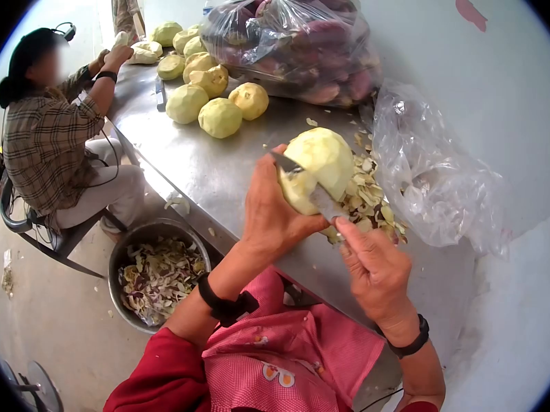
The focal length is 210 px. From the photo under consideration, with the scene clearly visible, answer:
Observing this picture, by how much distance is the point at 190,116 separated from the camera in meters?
0.384

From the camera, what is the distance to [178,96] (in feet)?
1.183

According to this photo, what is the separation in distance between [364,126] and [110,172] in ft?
2.770

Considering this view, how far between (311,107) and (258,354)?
0.625m

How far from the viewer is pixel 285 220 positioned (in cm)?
24.4

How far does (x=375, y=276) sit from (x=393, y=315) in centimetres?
6.1

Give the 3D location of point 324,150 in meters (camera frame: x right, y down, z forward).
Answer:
(0.056, -0.063, 0.229)

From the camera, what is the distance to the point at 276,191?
238 mm

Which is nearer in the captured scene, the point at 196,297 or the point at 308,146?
the point at 308,146

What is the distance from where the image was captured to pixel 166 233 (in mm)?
1101

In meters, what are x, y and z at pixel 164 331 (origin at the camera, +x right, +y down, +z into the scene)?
(-0.160, 0.178, 0.234)

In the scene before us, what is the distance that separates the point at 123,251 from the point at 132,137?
0.813m

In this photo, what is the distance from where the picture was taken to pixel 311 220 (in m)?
0.249

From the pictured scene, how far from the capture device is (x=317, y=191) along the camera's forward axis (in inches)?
8.56

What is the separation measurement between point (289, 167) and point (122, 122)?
1.596ft

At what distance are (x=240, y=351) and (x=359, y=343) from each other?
278 mm

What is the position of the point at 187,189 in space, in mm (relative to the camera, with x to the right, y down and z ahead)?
(-150, -28, 341)

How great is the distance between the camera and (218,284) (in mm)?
252

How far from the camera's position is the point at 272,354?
1.164 feet
